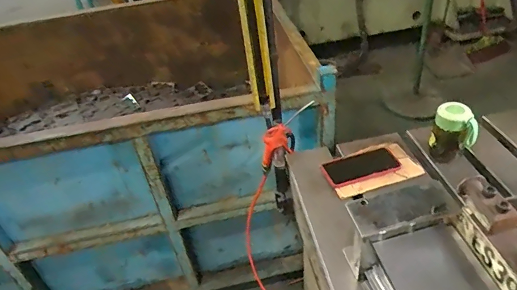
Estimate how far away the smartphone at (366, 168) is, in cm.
87.5
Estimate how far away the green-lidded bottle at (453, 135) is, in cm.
83.8
